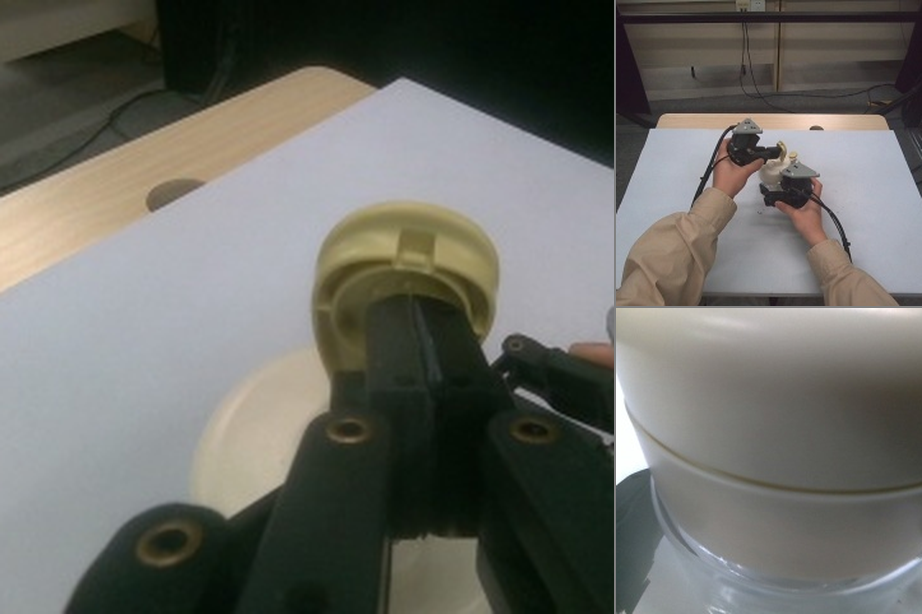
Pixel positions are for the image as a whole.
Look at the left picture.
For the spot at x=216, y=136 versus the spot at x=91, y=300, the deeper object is the spot at x=216, y=136.
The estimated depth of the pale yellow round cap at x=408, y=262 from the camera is 10 centimeters.
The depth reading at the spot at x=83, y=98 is 164 centimeters.
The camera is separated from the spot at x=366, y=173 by 40 centimeters.
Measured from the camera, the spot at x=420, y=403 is 8 centimeters away.
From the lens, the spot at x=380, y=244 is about 10 centimeters away.
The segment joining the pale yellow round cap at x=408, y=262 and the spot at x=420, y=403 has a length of 3 centimeters.
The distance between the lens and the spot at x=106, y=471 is 24 centimeters.
